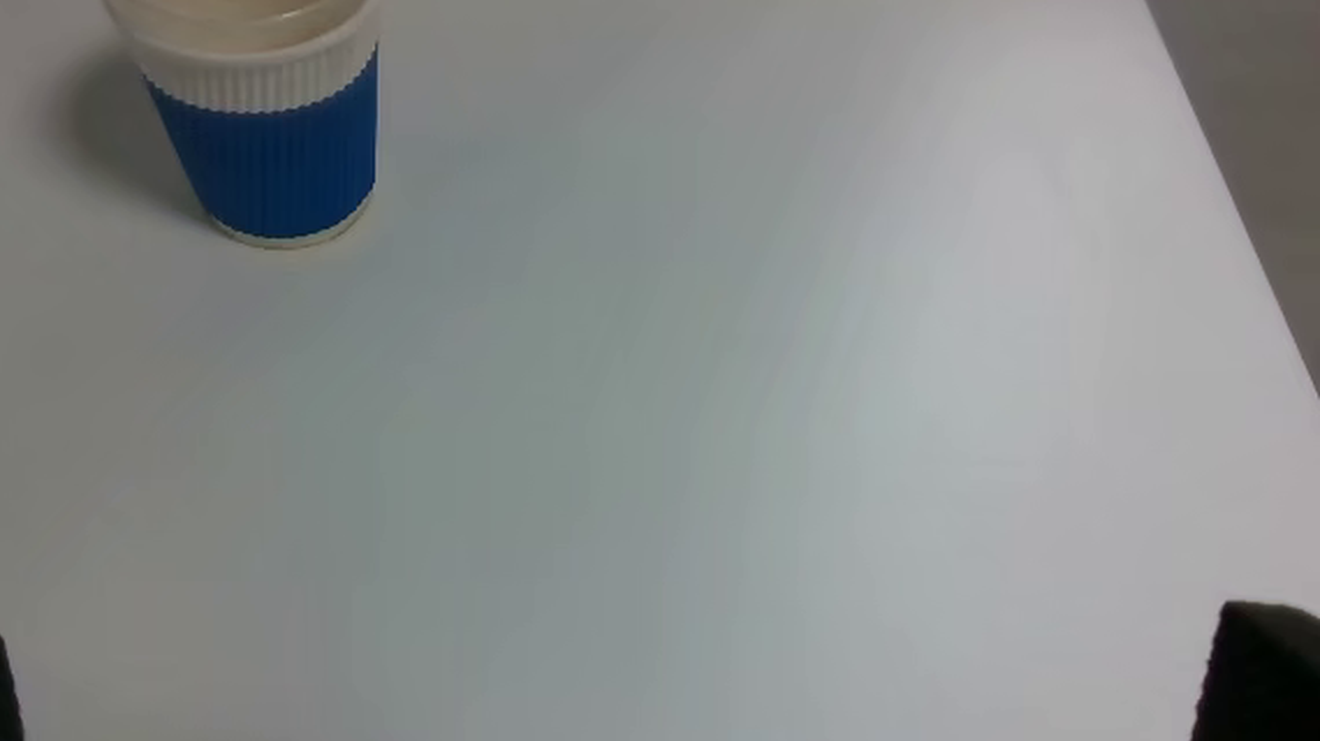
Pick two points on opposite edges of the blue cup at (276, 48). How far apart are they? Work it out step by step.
True span ≈ 7.0 cm
Opposite edges: (128, 48), (378, 48)
Span in pixels = 378 - 128 = 250 px
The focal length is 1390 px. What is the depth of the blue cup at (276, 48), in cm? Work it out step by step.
Distance = focal length · true span / span in pixels = 1390 · 7.0 / 250 = 38.9 cm
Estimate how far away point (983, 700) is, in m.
0.386
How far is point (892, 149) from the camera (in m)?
0.512
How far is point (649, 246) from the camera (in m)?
0.478
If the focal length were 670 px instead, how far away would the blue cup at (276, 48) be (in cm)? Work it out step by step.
Distance = focal length · true span / span in pixels = 670 · 7.0 / 250 = 18.8 cm
